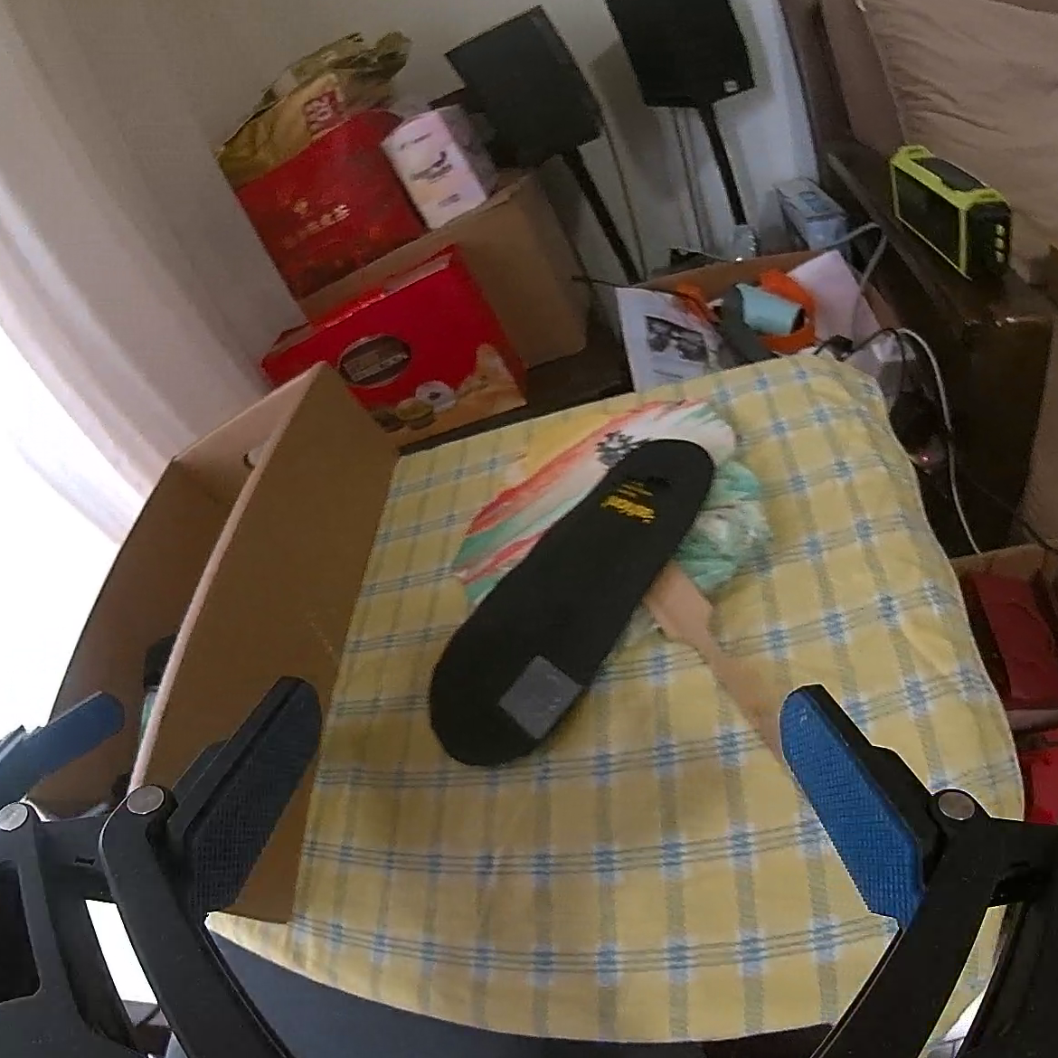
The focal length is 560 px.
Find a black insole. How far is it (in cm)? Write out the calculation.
Pixel: (543, 633)
Endpoints: (445, 749), (702, 448)
Apparent span = √((702 − 445)² + (749 − 448)²) = 396 px
Actual span ≈ 22.1 cm
Depth = focal length × actual span / apparent span = 560 × 22.1 / 396 = 31.3 cm
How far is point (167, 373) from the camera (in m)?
0.514
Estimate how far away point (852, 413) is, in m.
0.312
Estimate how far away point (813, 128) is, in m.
0.751
